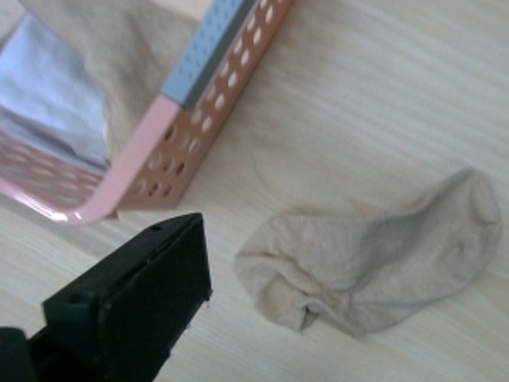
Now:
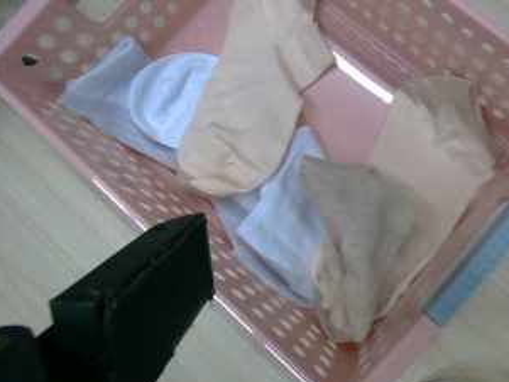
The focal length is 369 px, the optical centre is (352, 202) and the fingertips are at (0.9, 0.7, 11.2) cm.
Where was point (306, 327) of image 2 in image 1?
[89, 183]
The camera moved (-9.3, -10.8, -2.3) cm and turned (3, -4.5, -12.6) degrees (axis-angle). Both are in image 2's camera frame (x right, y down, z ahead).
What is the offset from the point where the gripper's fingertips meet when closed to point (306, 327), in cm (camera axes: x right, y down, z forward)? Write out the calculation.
Same point in image 1: (89, 183)
Lens distortion: small
Corrected for the turn = (89, 183) rotated by (-3, 4.5, 12.6) degrees = (139, 152)
Shift in y = 152 - 327 = -175 px
Pixels from centre = 152 - 202 = -50 px
Depth = (focal length * move down - pixels from centre * move ahead) / shift = (369 * (-10.8) - (-50) * (-2.3)) / (-175) = (-3985.2 - 115) / (-175) = -4100.2 / (-175) = 23.4 cm
Right of the camera = (x - centre x) * depth / focal length = (306 - 352) * 23.4 / 369 = -2.9 cm
Down from the camera = (y - centre y) * depth / focal length = (327 - 202) * 23.4 / 369 = 7.9 cm
Offset = (right, down, depth) - fingertips = (-2.9, 7.9, 23.4) - (0.9, 0.7, 11.2) = (-3.8, 7.2, 12.2) cm
Between the fingers? no
